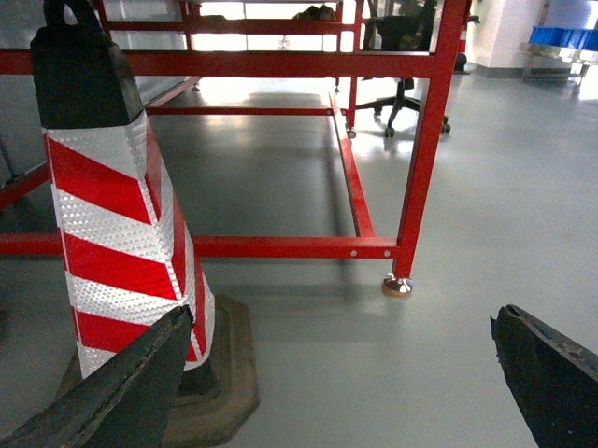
Comparing the point at (136,379) and the point at (90,343), the smaller distance from the camera belongs to the point at (136,379).
Between the point at (416,259) and the point at (106,147), the nearer to the camera turns out to be the point at (106,147).
In the depth comparison of the point at (62,231) and the point at (342,298), the closer one is the point at (62,231).
The estimated depth of the point at (77,92) from the camera is 440 mm.
